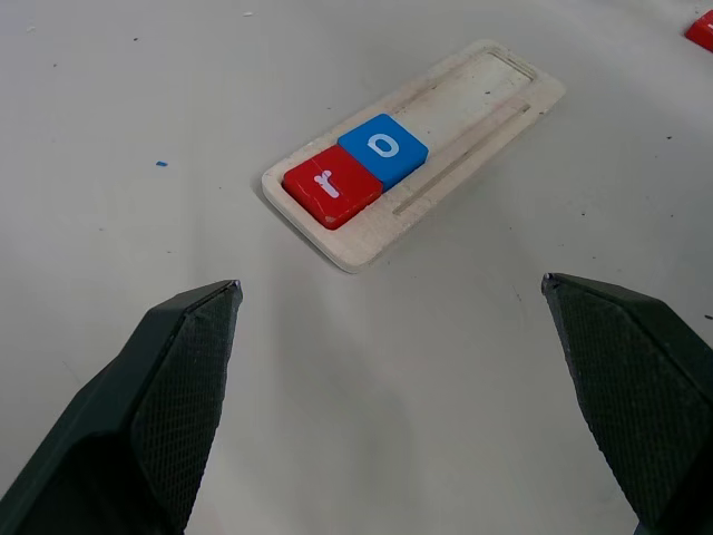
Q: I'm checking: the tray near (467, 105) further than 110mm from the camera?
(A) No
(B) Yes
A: B
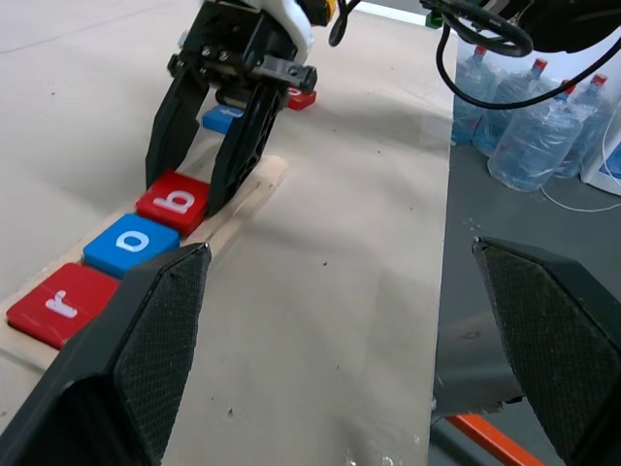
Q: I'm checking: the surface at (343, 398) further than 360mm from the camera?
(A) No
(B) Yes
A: A
